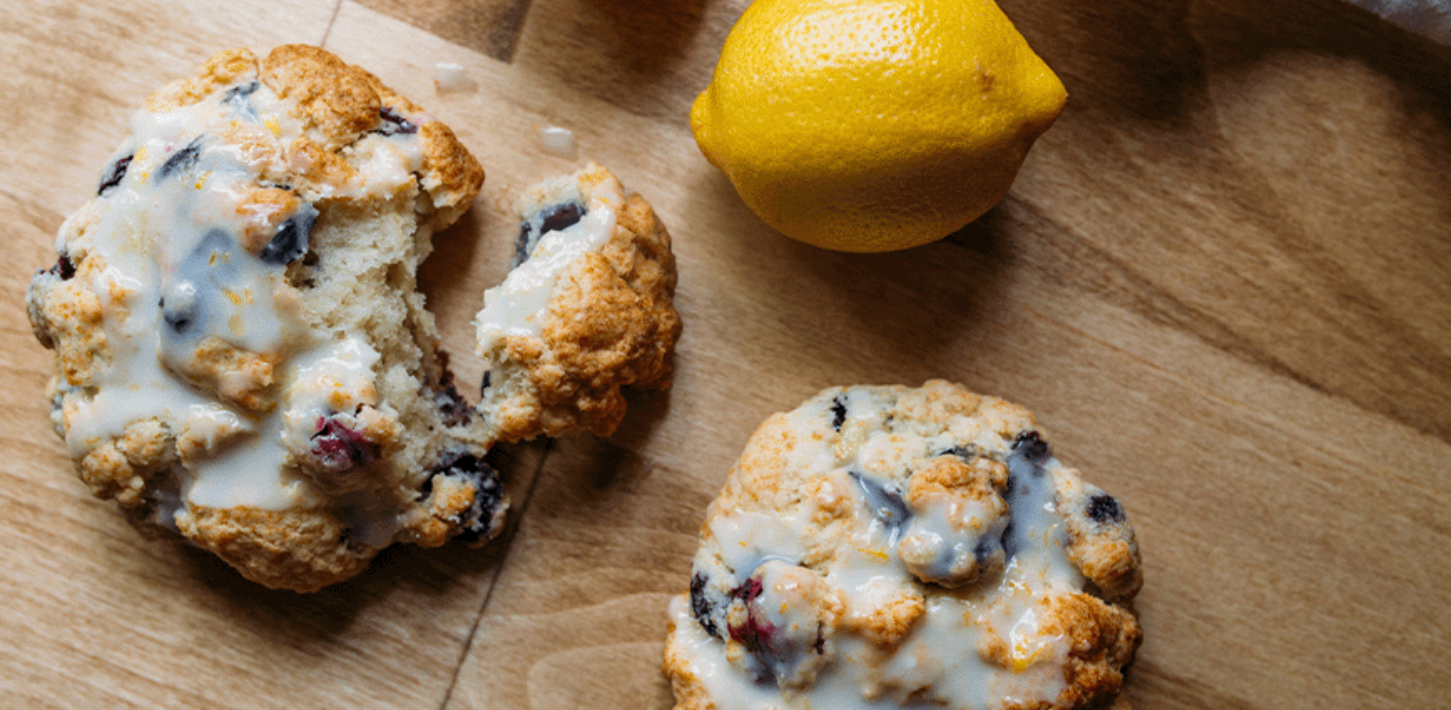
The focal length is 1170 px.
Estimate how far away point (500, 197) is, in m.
0.24
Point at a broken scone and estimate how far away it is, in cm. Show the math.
Position in the image: (268, 321)
Edge pixels: (233, 55), (308, 587)
Size in pixels = √((308 - 233)² + (587 - 55)²) = 537 px
Actual size ≈ 9.7 cm
Distance from the camera = focal length × actual size / size in pixels = 1170 × 9.7 / 537 = 21.1 cm
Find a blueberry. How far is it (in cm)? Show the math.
Position in the image: (480, 495)
Edge pixels: (457, 450), (485, 535)
Size in pixels = √((485 - 457)² + (535 - 450)²) = 89 px
Actual size ≈ 1.7 cm
Distance from the camera = focal length × actual size / size in pixels = 1170 × 1.7 / 89 = 22.3 cm
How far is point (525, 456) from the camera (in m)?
0.24
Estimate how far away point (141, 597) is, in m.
0.24
